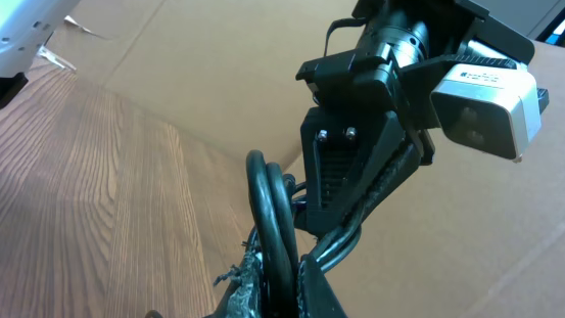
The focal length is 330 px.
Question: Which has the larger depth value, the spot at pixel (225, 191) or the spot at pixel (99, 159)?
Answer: The spot at pixel (225, 191)

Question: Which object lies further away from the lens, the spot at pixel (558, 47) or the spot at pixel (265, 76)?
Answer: The spot at pixel (265, 76)

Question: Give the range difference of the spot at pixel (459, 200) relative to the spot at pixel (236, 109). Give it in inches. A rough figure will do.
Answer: -13 inches

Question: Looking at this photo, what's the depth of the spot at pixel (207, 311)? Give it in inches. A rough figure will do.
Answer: 19 inches

